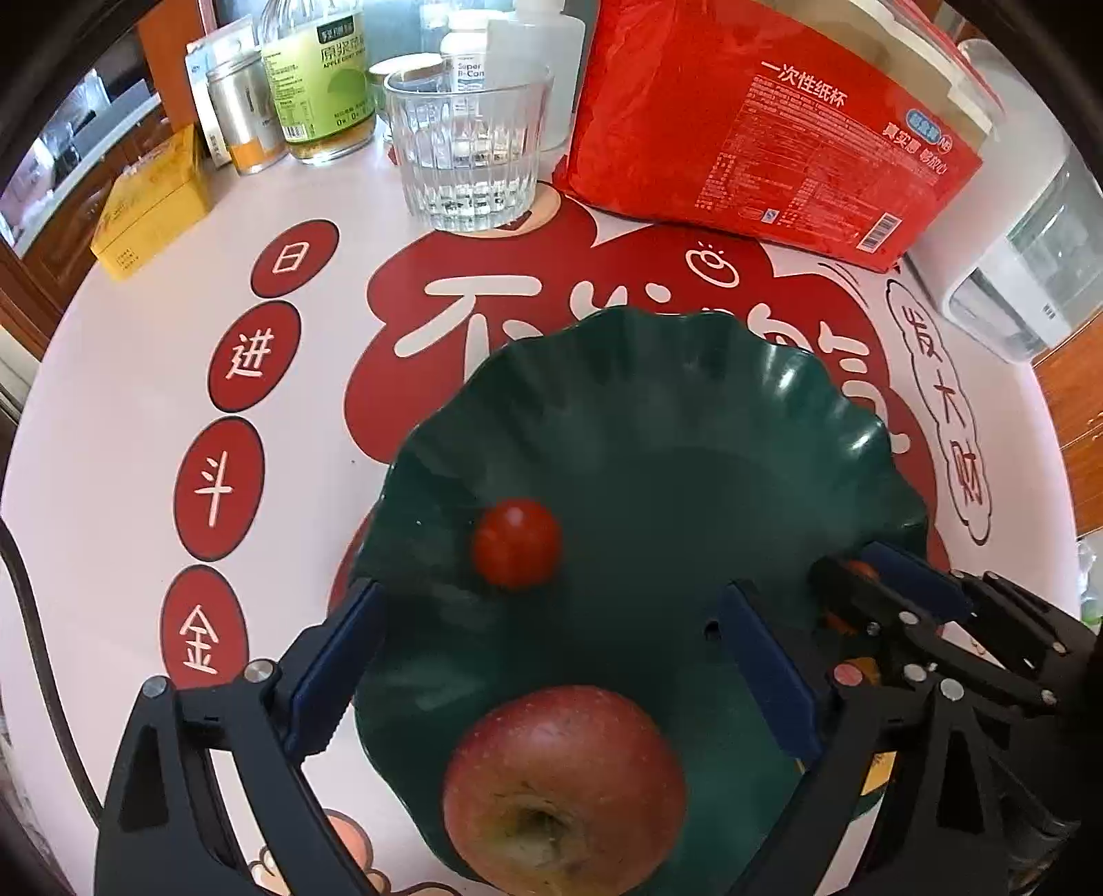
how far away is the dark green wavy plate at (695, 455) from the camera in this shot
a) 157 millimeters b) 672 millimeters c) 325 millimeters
a) 157 millimeters
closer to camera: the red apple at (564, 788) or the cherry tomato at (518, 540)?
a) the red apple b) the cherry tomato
a) the red apple
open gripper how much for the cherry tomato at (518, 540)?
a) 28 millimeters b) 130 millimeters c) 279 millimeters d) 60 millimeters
a) 28 millimeters
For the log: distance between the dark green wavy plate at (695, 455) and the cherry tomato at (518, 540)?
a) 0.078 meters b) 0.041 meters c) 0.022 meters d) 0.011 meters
a) 0.078 meters
